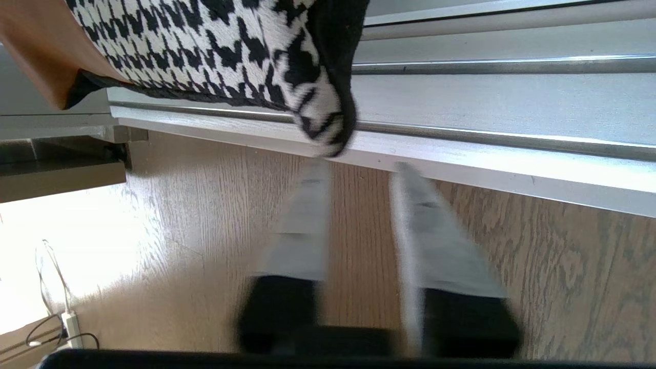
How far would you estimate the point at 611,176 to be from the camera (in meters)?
0.175

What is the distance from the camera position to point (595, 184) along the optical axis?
0.181 m

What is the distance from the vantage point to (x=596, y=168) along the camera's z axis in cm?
17.8

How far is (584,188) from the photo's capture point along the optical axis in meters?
0.185

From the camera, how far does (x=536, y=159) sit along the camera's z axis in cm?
19.4

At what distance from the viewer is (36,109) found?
1.519ft

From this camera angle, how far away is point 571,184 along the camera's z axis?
0.617 feet

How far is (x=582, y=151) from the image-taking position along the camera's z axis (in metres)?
0.179
